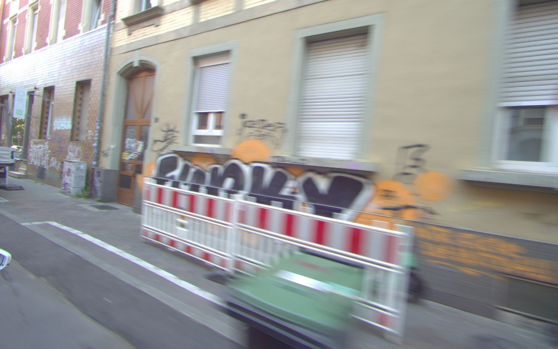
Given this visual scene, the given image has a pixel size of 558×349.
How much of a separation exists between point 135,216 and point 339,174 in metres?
5.24

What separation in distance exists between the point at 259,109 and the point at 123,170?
557 cm

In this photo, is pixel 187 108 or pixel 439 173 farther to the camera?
pixel 187 108

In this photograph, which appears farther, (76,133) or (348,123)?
(76,133)

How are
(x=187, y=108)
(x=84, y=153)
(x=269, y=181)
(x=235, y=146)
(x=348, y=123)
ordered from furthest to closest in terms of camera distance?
(x=84, y=153) → (x=187, y=108) → (x=235, y=146) → (x=269, y=181) → (x=348, y=123)

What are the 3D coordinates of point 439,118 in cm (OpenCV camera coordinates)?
(215, -83, 387)

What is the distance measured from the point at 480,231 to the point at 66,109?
1255 cm

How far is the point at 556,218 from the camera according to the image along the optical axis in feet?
10.5

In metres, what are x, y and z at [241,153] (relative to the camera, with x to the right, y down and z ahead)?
(-0.77, -0.55, 5.73)

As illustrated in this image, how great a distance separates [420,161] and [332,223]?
74.0 inches

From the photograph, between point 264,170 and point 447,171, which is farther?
point 264,170

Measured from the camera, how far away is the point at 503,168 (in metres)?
3.69

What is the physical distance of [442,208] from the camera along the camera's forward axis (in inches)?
150

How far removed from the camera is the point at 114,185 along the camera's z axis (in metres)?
8.64

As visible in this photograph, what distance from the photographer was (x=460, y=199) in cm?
371

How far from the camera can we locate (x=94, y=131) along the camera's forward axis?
9.07 metres

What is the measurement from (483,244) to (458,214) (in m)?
0.44

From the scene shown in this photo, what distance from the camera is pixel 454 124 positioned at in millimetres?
3769

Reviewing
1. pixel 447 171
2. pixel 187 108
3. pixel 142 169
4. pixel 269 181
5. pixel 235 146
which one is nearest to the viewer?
pixel 447 171

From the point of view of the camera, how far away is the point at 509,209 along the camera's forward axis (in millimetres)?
3432

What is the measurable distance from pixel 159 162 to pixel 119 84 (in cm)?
325

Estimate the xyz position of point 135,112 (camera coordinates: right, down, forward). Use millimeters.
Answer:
(-4630, -2156, 9153)

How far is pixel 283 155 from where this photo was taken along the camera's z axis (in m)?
5.20
